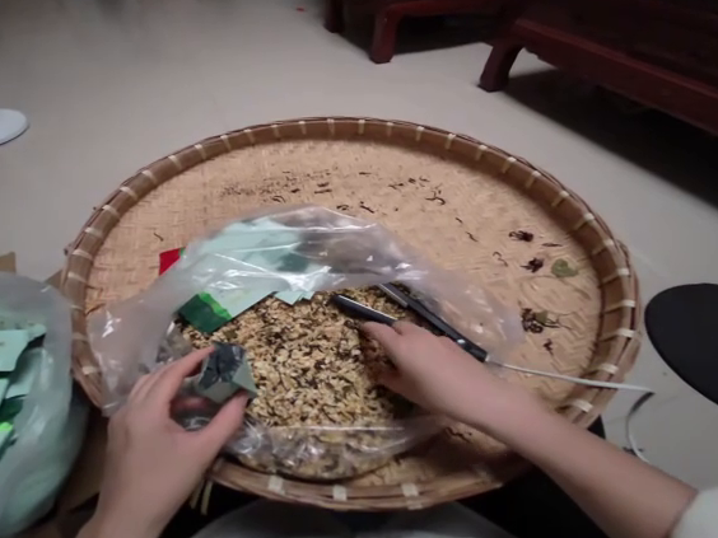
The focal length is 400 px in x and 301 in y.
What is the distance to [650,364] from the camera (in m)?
1.021

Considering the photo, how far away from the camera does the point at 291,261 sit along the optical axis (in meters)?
0.468

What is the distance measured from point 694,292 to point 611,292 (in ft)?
2.807

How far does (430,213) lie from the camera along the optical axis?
0.617 m

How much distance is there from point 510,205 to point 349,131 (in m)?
0.314

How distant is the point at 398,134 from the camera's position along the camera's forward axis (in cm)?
66.8

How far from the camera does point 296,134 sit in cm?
67.5

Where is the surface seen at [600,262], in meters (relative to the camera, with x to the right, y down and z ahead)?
(0.285, -0.015, 0.537)

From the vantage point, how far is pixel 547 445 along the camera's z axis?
0.308 meters

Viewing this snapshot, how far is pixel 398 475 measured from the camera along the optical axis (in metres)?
0.406

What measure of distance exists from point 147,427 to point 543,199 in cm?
58.6

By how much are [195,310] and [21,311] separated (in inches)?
8.50

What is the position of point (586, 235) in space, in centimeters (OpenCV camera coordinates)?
(28.5, -6.2, 55.9)

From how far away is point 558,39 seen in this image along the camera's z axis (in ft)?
4.439

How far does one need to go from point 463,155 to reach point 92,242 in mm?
605

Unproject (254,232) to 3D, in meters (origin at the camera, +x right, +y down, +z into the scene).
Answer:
(-0.126, -0.057, 0.460)

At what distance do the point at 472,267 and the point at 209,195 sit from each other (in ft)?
1.427

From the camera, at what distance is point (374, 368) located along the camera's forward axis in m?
0.448
